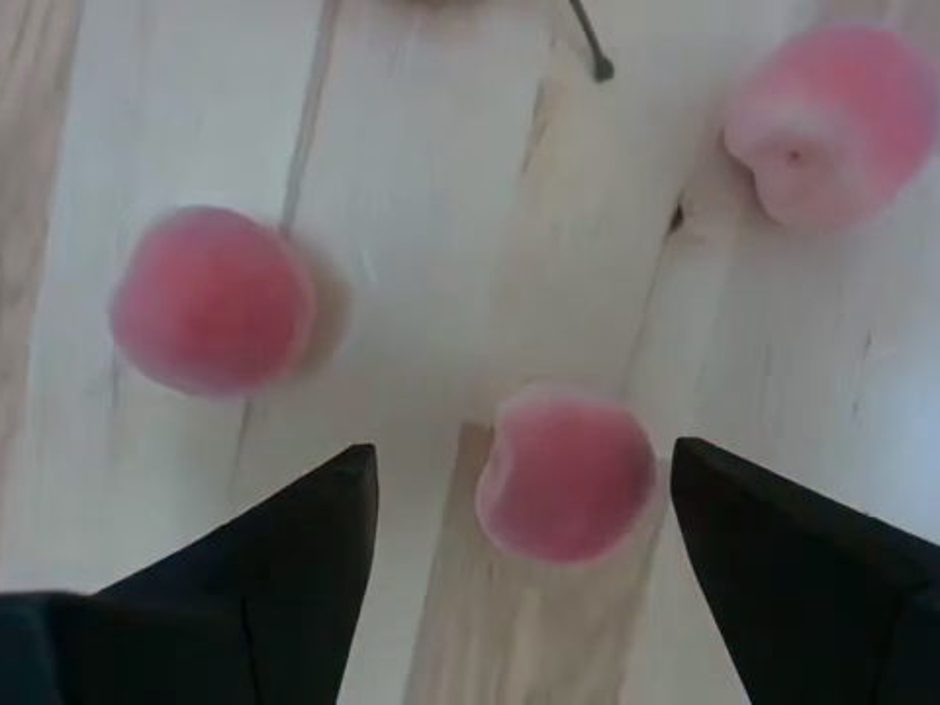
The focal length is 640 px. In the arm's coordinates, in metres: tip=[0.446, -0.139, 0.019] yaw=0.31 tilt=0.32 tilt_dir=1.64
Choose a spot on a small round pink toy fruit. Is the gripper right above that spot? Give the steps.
Small round pink toy fruit: pixel (563, 472)
Going straight down, the gripper lands at: (522, 469)
Error right in the picture ~ 0.006 m
Error up in the picture ~ -0.001 m
Picture right, in the arm's axes = (cos(yaw), sin(yaw)) = (cos(0.31), sin(0.31)) = (0.952, 0.305)
Picture up, in the arm's axes = (-sin(yaw), cos(yaw)) = (-0.305, 0.952)
Move = error right * picture right + error up * picture up = 0.006 * (0.952, 0.305) + (-0.001) * (-0.305, 0.952) = (0.006, 0.001) m
Target = tip + move = (0.446, -0.139) + (0.006, 0.001) = (0.452, -0.138) m
Length of the move = sqrt(0.006**2 + 0.001**2) = 0.006 m
Lined up (within 0.02 m)? 0.006 < 0.02, so yes
